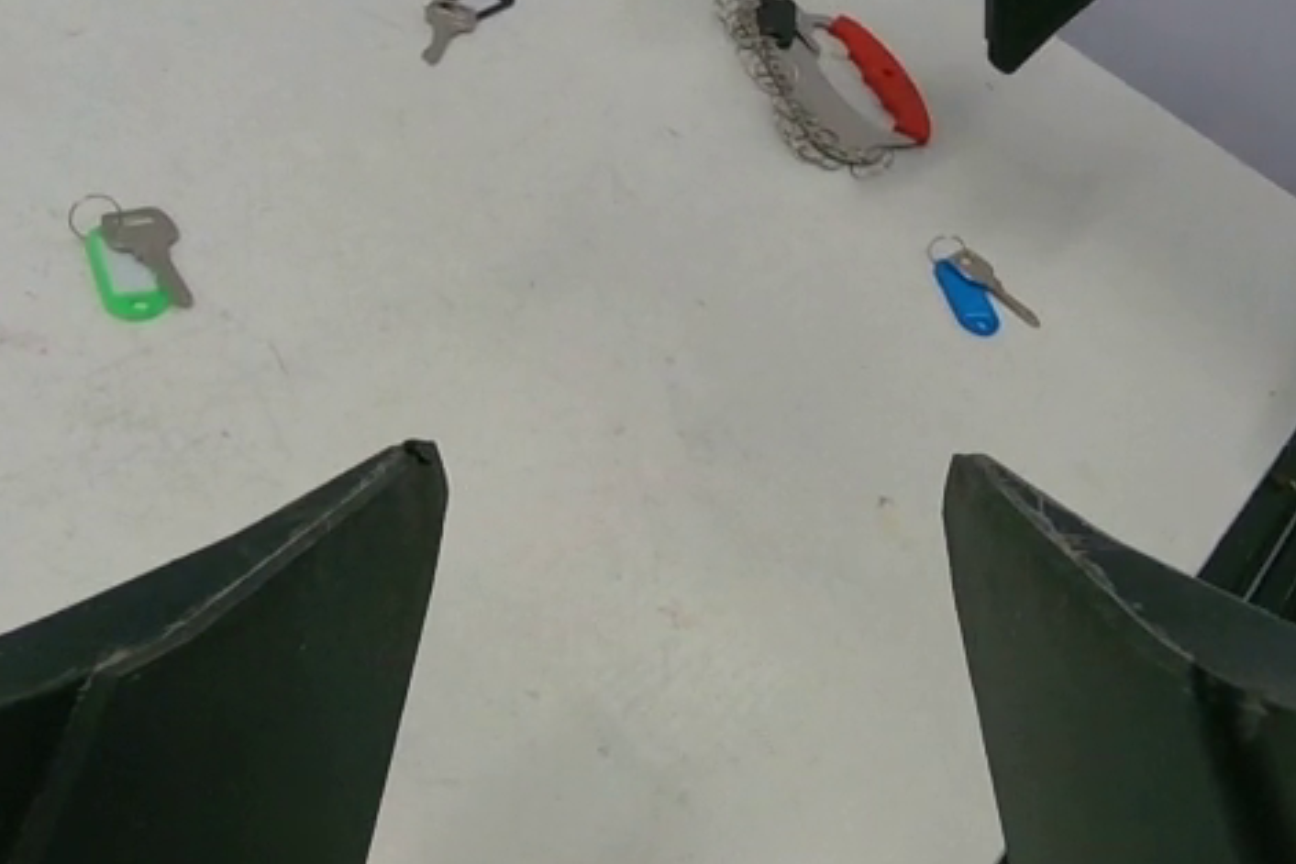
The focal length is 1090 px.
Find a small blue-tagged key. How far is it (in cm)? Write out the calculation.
Position in the image: (969, 306)
Edge pixels: (940, 263), (993, 333)
Size in pixels = sqrt((993 - 940)^2 + (333 - 263)^2) = 88 px
Real size ≈ 4.3 cm
Distance from the camera = focal length * real size / size in pixels = 1090 * 4.3 / 88 = 53.3 cm
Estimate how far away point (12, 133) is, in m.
0.42
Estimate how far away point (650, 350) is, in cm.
43.7
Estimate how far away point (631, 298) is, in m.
0.45
